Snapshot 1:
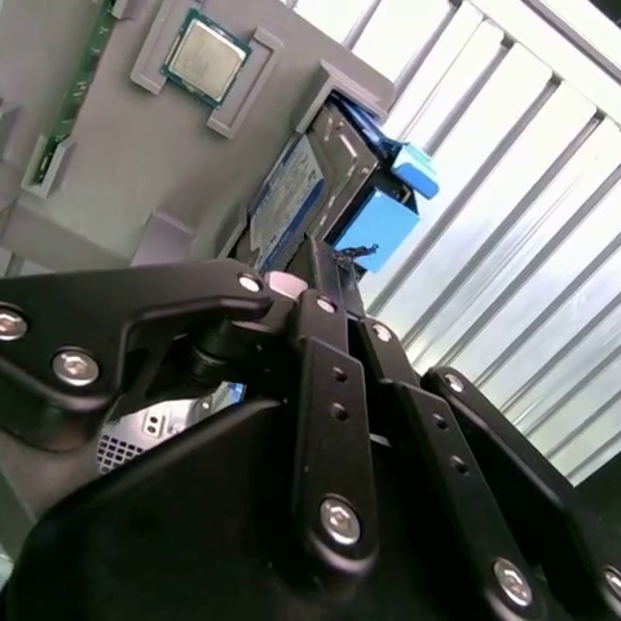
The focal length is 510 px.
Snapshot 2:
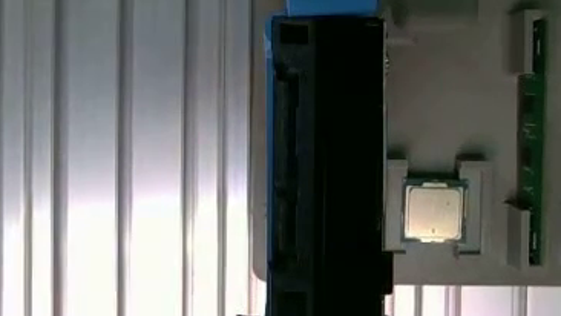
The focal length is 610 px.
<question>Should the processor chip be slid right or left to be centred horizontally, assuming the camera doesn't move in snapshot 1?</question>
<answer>right</answer>
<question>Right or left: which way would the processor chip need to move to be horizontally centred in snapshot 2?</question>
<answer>left</answer>
